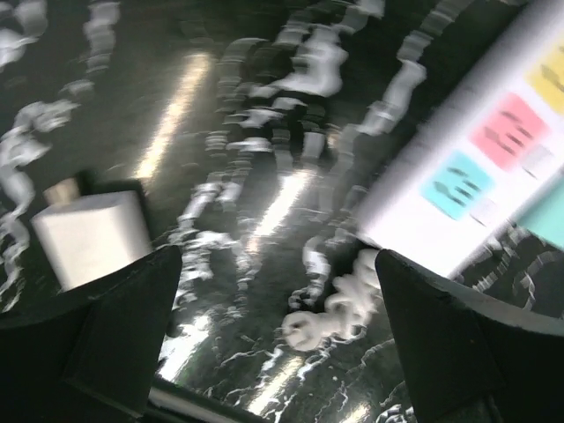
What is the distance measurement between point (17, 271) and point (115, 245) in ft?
0.346

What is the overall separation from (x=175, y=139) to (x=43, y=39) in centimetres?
9.4

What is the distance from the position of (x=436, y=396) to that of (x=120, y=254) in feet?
0.672

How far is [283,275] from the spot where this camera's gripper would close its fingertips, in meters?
0.128

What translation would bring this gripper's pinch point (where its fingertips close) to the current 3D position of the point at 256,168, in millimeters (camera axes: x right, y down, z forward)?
(-16, -51, 90)

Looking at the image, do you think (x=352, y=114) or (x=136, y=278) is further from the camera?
(x=352, y=114)

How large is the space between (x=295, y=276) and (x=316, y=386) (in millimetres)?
125

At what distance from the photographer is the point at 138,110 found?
0.221 meters

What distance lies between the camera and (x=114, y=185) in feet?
0.787

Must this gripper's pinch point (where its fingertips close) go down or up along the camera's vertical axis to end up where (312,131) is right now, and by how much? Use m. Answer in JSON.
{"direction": "up", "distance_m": 0.075}

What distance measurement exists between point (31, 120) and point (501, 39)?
0.999ft

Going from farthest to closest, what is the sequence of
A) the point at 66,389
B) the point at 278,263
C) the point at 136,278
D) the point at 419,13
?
1. the point at 278,263
2. the point at 419,13
3. the point at 136,278
4. the point at 66,389

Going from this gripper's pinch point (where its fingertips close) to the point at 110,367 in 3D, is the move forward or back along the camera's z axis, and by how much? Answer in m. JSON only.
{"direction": "back", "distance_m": 0.059}

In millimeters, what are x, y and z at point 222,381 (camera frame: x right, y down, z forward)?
(-56, 154, 317)

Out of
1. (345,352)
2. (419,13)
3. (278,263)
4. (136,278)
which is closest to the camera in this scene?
(136,278)

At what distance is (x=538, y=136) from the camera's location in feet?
0.675

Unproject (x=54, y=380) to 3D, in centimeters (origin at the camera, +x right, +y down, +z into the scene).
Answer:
(-4.6, 3.3, 6.8)

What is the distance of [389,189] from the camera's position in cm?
22.7

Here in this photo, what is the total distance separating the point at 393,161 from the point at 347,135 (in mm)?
38

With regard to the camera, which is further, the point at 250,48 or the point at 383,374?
the point at 383,374

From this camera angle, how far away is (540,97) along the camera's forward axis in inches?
7.74

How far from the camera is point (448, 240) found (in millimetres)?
232

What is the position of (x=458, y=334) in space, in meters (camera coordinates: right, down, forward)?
(0.043, 0.029, 0.083)

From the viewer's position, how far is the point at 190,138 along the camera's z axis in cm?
22.9

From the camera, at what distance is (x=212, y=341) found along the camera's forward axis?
0.298 meters

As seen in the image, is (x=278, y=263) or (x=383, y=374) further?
(x=383, y=374)

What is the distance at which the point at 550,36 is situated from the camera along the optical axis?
0.184m
